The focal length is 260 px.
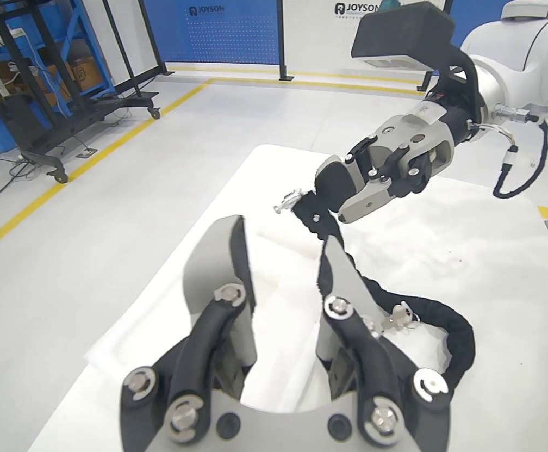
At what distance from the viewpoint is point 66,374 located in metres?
0.823

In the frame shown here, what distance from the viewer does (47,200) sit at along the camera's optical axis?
61.08 inches

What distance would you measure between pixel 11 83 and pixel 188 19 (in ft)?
6.014

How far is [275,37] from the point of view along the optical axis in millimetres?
2682

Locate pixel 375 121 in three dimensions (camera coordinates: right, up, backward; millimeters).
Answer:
(821, 842, -2092)

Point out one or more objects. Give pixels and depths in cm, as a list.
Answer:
- white table (497, 441): 21.3 cm

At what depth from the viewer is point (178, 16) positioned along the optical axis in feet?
9.347

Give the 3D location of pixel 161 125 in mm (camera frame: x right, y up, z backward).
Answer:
(-936, 838, -2241)

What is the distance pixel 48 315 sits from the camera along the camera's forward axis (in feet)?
3.236

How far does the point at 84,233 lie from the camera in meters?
1.323

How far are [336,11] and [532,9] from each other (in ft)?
9.168

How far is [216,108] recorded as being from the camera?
2440 mm

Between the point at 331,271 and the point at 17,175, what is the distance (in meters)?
2.512

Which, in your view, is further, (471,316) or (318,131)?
(318,131)

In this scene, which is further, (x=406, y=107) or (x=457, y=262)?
(x=406, y=107)

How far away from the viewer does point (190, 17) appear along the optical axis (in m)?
2.813

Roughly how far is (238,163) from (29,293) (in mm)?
1250

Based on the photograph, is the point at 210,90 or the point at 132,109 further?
the point at 210,90
